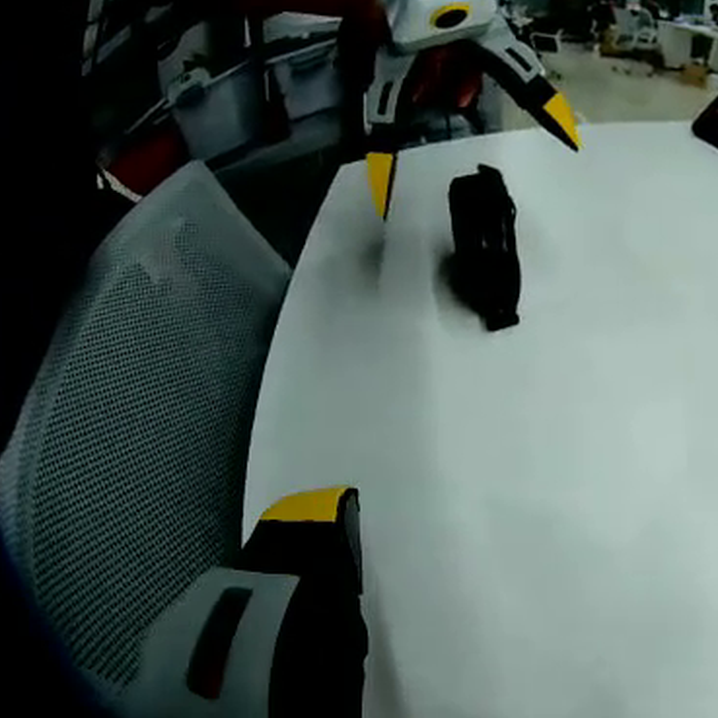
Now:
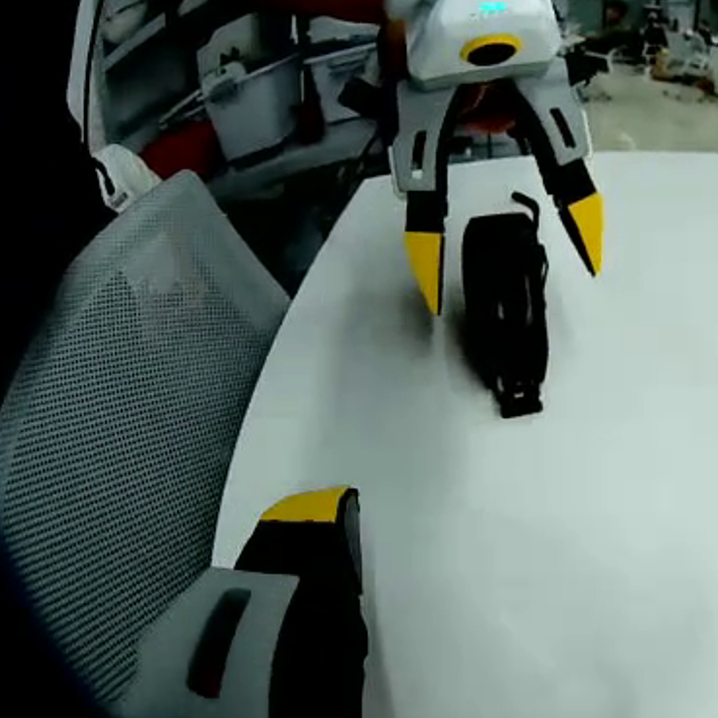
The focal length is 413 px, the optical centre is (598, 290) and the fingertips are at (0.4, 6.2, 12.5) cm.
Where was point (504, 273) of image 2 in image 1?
[485, 216]
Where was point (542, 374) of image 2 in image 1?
[517, 295]
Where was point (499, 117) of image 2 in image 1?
[460, 90]
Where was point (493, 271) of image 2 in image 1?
[475, 215]
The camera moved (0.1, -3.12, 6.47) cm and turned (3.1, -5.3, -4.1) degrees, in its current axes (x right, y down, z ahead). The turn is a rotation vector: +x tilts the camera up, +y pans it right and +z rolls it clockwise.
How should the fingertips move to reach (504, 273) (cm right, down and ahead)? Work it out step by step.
Match in image 1: (485, 216)
Lens distortion: too large to triangulate
Estimated depth: about 22.1 cm
Right of the camera = (x - centre x) * depth / focal length = (504 - 598) * 22.1 / 413 = -5.0 cm
Down from the camera = (y - centre y) * depth / focal length = (273 - 290) * 22.1 / 413 = -0.9 cm
Offset = (right, down, depth) - fingertips = (-5.0, -0.9, 22.1) - (0.4, 6.2, 12.5) = (-5.4, -7.1, 9.6) cm
Would the fingertips close on that exact spot? no
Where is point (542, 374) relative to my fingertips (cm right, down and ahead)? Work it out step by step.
Match in image 1: (517, 295)
Lens distortion: small
Without the rotation = (517, 295) rotated by (-3.1, 5.3, 4.1) degrees = (555, 313)
Parallax in y = 313 - 374 = -61 px
Pixels from centre = 313 - 290 = 23 px
Depth = (focal length * move down - pixels from centre * move ahead) / parallax = (413 * (-3.12) - 23 * 6.47) / (-61) = (-1288.56 - 148.81) / (-61) = -1437.37 / (-61) = 23.6 cm
Right of the camera = (x - centre x) * depth / focal length = (542 - 598) * 23.6 / 413 = -3.2 cm
Down from the camera = (y - centre y) * depth / focal length = (374 - 290) * 23.6 / 413 = 4.8 cm
Offset = (right, down, depth) - fingertips = (-3.2, 4.8, 23.6) - (0.4, 6.2, 12.5) = (-3.6, -1.4, 11.1) cm
Would the fingertips close on that exact spot? no
